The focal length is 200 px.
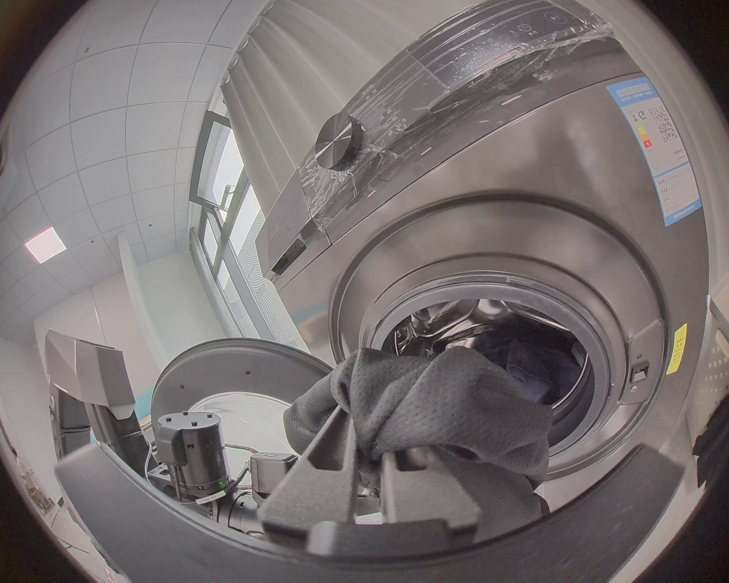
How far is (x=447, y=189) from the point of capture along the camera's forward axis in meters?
0.140

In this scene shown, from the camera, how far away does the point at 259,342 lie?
0.951ft

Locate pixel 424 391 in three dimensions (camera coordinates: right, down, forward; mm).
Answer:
(20, 34, 61)

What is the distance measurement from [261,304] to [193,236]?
2.195 meters

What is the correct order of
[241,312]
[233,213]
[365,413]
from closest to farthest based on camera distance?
[365,413]
[233,213]
[241,312]

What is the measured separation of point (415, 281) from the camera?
20.4cm

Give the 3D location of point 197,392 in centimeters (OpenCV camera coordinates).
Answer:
(-27.1, 16.4, 23.7)

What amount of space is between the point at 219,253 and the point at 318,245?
3.226 metres

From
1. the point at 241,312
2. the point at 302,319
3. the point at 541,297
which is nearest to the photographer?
the point at 541,297

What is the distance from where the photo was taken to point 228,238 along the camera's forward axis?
230.8cm

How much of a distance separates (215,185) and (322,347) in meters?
3.036

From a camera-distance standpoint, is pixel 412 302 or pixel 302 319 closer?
pixel 412 302

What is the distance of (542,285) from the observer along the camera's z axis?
12.7 centimetres

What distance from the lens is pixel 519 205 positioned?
0.387 feet

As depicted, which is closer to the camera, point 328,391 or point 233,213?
point 328,391

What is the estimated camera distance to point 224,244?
2.385 m

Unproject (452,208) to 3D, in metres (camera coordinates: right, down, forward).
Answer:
(0.073, -0.070, 0.150)

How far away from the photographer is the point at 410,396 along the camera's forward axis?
0.203ft

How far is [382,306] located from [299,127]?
40.82 inches

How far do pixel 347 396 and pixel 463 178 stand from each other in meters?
0.164

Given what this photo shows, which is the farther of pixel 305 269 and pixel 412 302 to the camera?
pixel 305 269

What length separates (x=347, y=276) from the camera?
249mm

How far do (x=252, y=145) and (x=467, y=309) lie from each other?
5.013ft
